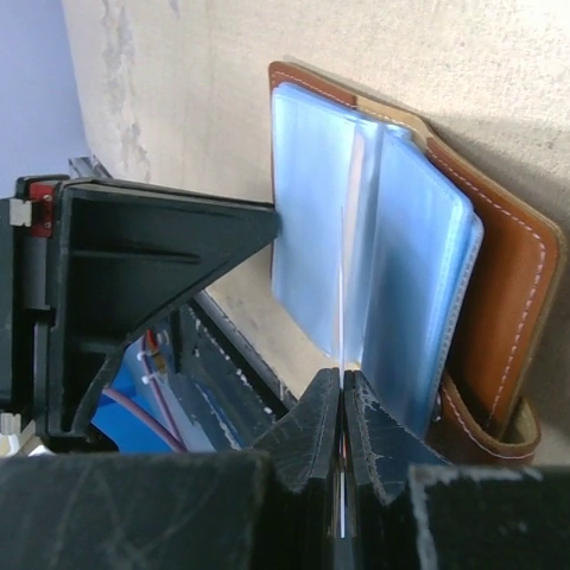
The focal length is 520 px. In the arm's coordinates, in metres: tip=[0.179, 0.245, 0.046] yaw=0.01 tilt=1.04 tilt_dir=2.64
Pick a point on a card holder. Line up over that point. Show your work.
Card holder: at (380, 236)
Going straight down, the gripper lands at: (394, 364)
Error right in the picture: about -0.018 m
Error up in the picture: about 0.035 m
Picture right, in the arm's axes = (cos(yaw), sin(yaw)) = (cos(0.01), sin(0.01)) = (1.000, 0.010)
Picture up, in the arm's axes = (-sin(yaw), cos(yaw)) = (-0.010, 1.000)
Move = error right * picture right + error up * picture up = -0.018 * (1.000, 0.010) + 0.035 * (-0.010, 1.000) = (-0.018, 0.035) m
Target = tip + move = (0.179, 0.245) + (-0.018, 0.035) = (0.161, 0.280) m
Length of the move = sqrt((-0.018)^2 + 0.035^2) = 0.039 m
Lined up before moving (within 0.02 m)? 0.039 >= 0.02, so no
